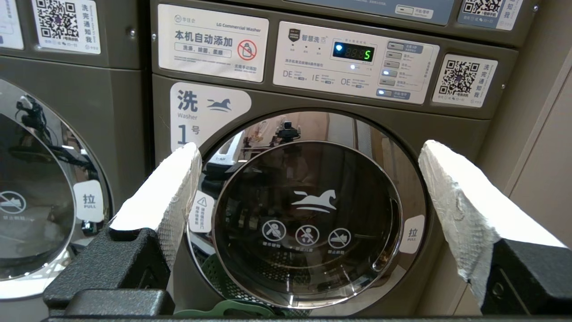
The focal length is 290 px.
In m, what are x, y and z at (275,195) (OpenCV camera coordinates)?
(-0.023, 0.074, 0.614)

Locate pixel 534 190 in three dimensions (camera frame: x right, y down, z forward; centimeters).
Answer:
(52.2, 6.5, 60.8)

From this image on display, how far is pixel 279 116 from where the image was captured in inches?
21.48

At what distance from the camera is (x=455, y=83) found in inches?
20.93

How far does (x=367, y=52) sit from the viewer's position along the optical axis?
498 millimetres

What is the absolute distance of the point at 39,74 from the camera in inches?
20.51

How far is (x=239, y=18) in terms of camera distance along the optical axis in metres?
0.481

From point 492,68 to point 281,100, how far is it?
1.268 feet

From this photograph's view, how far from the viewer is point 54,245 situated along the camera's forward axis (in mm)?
660

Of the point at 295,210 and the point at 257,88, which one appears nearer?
the point at 257,88

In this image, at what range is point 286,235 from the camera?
2.125ft

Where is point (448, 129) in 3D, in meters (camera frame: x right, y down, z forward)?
(0.317, -0.060, 0.567)

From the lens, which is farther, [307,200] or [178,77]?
[307,200]

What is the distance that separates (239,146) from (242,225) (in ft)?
0.588

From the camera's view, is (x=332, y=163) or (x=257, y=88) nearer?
(x=257, y=88)

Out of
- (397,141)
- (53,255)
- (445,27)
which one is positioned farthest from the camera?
(53,255)

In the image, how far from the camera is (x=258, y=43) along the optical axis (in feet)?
1.621

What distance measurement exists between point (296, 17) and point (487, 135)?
49.3cm

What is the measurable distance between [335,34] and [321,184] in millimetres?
289

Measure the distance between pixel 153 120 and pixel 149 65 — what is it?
11.2cm

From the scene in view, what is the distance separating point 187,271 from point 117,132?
346 millimetres

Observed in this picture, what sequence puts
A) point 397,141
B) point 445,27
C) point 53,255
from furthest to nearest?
point 53,255 → point 397,141 → point 445,27

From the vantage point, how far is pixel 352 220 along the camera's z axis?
64.6 cm
